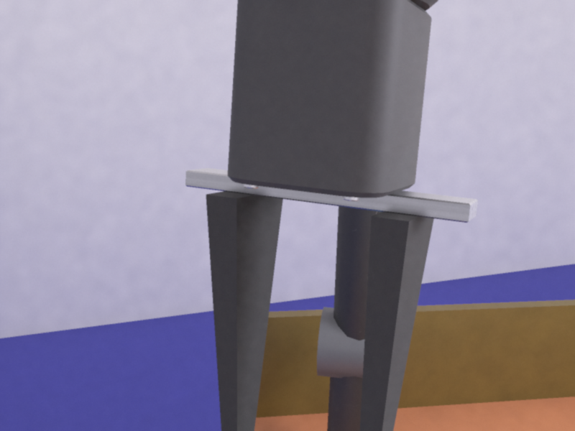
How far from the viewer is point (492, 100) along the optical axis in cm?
362.2

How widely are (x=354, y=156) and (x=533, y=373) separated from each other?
934 millimetres

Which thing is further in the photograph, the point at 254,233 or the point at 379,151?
the point at 254,233

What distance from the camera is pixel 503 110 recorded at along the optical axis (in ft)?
12.024

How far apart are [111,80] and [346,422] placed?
7.676 ft

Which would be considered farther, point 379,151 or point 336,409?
point 336,409

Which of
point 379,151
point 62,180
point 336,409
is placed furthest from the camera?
point 62,180

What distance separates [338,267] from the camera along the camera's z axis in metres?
0.751

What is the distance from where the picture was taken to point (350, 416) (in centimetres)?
79.2

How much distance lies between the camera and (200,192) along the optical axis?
10.257 feet

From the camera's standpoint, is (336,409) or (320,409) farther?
(320,409)

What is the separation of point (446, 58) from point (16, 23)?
1996mm

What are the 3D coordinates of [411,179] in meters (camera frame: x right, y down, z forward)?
(0.042, -0.012, 0.237)

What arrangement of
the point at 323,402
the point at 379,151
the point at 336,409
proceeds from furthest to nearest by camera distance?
the point at 323,402 > the point at 336,409 > the point at 379,151

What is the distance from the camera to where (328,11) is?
0.655ft

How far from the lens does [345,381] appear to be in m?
0.784

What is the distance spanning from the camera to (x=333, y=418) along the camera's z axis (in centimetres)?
80.7

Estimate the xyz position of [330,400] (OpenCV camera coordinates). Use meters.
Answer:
(0.051, 0.216, 0.810)

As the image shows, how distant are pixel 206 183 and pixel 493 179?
3.698 meters

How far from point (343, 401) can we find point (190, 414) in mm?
1754

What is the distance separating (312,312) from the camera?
95.2cm

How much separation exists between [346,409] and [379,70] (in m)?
0.650

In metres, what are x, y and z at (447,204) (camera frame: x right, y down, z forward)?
(0.049, -0.003, 0.214)
